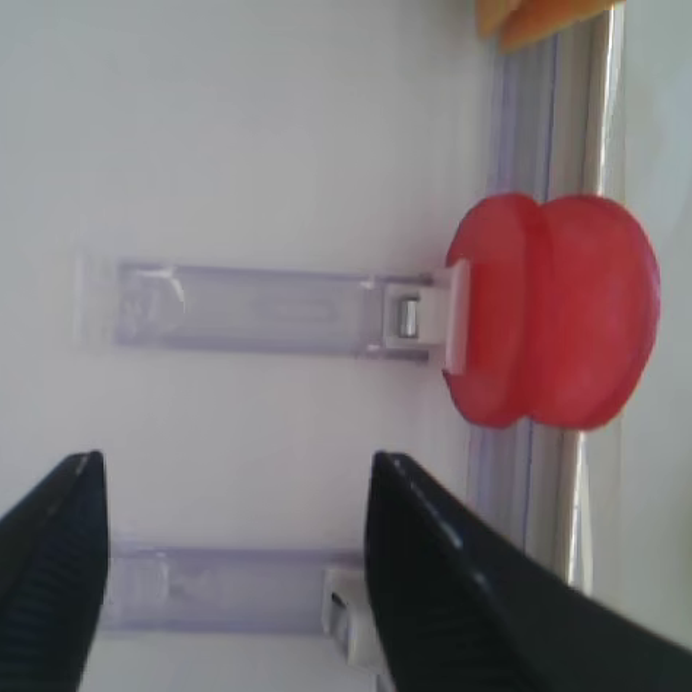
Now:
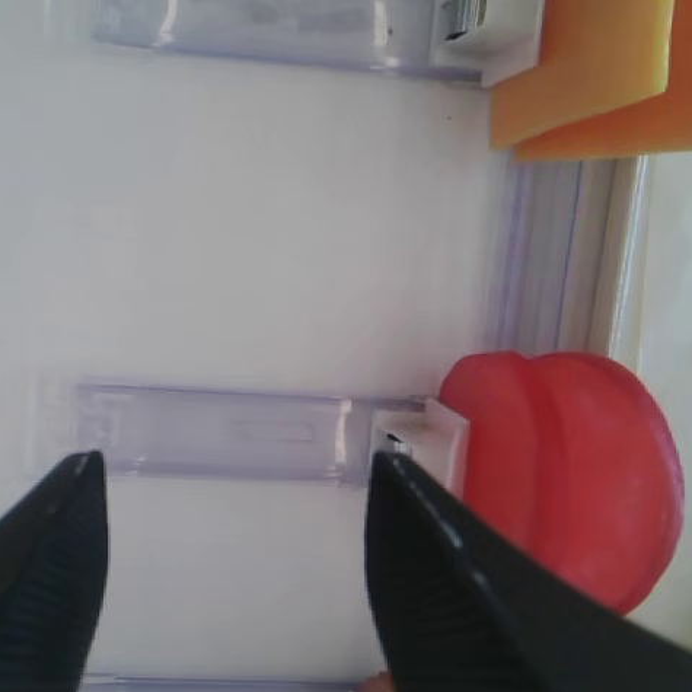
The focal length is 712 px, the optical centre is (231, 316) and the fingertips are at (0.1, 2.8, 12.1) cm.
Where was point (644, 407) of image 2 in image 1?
[635, 237]
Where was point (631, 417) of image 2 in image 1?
[623, 248]
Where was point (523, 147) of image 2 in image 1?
[507, 29]
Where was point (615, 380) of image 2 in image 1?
[611, 217]
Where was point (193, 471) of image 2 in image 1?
[223, 345]
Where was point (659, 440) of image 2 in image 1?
[646, 266]
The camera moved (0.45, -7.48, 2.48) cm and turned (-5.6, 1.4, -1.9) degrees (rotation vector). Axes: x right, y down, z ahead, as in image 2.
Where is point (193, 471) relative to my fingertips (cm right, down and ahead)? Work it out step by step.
In image 1: (223, 345)
Lens distortion: small
Without the rotation = (223, 345) rotated by (5.6, -1.4, 1.9) degrees = (206, 275)
Parallax in y = 275 - 471 = -196 px
Pixels from centre = 275 - 316 = -41 px
Depth = (focal length * move down - pixels from centre * move ahead) / parallax = (712 * (-7.48) - (-41) * 2.48) / (-196) = (-5325.76 - (-101.68)) / (-196) = -5224.08 / (-196) = 26.7 cm
Right of the camera = (x - centre x) * depth / focal length = (193 - 231) * 26.7 / 712 = -1.4 cm
Down from the camera = (y - centre y) * depth / focal length = (471 - 316) * 26.7 / 712 = 5.8 cm
Offset = (right, down, depth) - fingertips = (-1.4, 5.8, 26.7) - (0.1, 2.8, 12.1) = (-1.5, 3.0, 14.6) cm
Is that point where the fingertips would close? no
